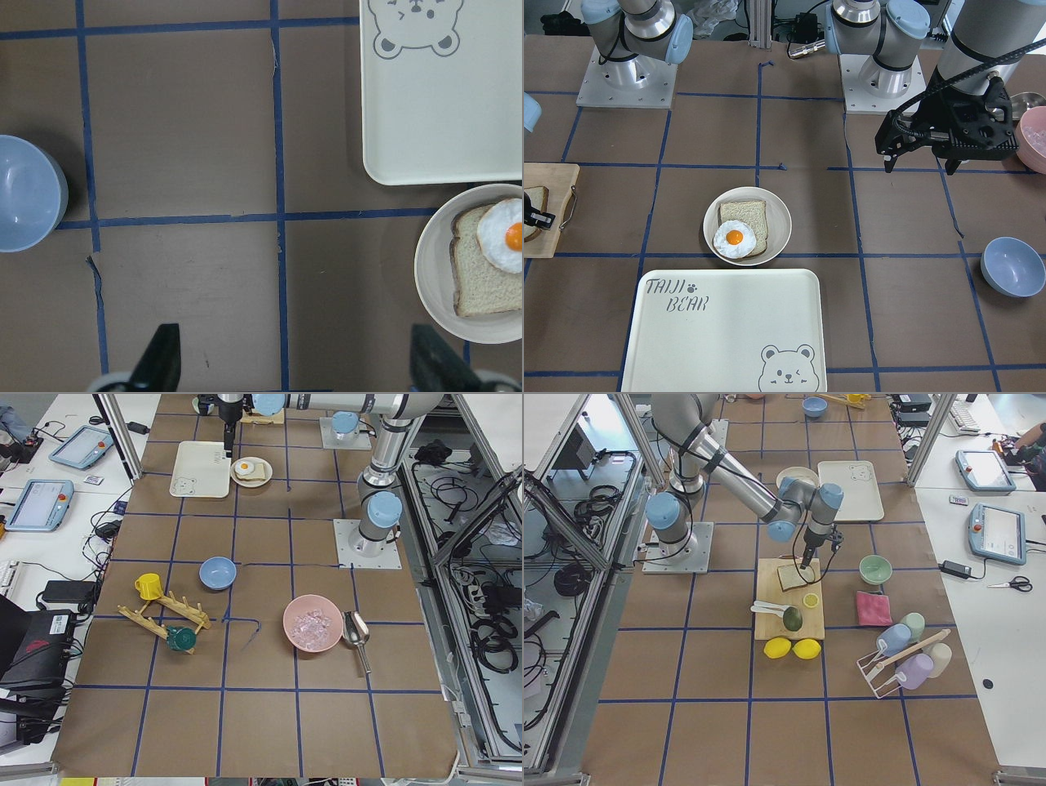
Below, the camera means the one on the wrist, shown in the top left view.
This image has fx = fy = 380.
Estimate the distance from the camera to the plate seen at x=432, y=270. No need to be exact. Answer in a sentence.
That's 48 cm.

Please say if the plate seen at x=432, y=270 is on the left or right of the tool. Tell me briefly.
Should be right.

